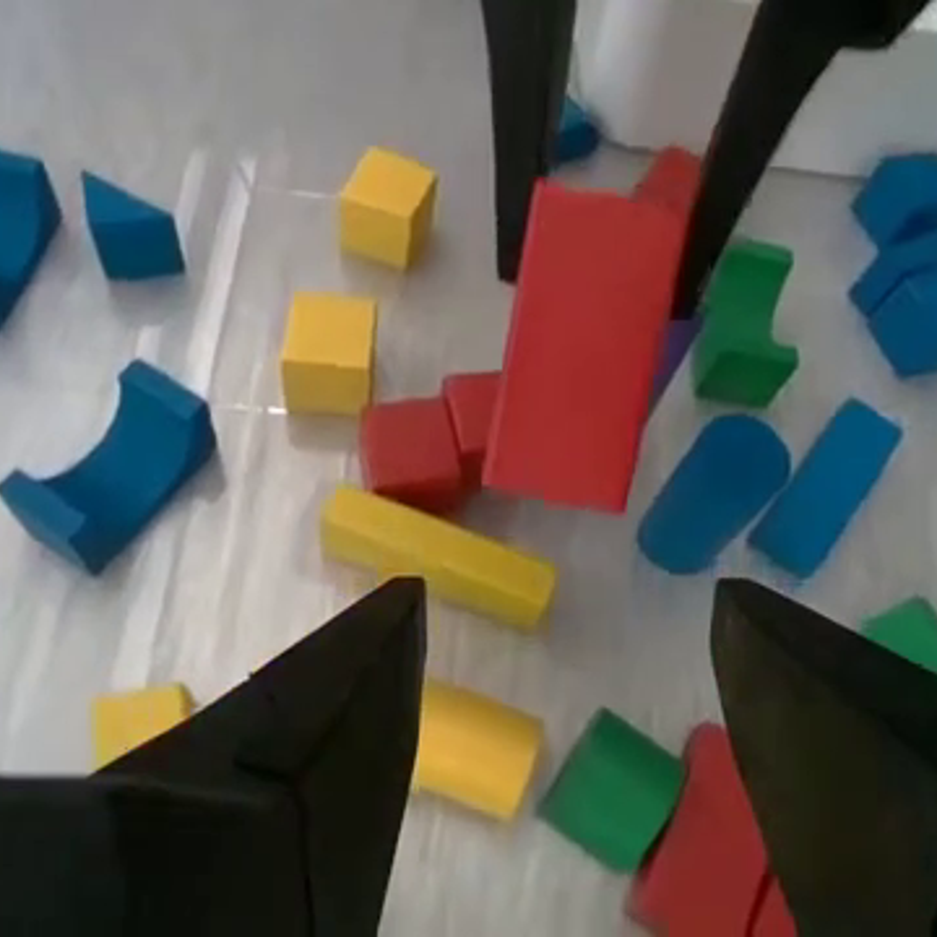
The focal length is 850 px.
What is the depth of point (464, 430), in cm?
27.8
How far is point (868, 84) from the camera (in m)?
0.368
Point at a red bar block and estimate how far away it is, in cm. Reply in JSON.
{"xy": [696, 896], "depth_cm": 23.3}
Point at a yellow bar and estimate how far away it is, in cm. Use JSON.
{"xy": [389, 537], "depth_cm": 26.1}
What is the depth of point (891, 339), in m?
0.357
